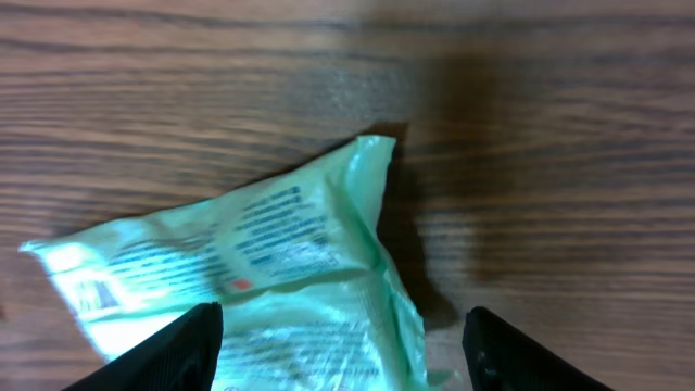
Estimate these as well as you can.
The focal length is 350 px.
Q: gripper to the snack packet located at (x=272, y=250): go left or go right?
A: Hmm, left.
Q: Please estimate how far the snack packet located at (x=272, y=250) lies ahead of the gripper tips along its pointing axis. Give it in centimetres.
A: About 1.3 cm.
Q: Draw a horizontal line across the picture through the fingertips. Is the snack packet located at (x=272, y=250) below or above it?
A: In the picture, the snack packet located at (x=272, y=250) is above the fingertips.
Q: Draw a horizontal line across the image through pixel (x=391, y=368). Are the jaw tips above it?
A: Yes.
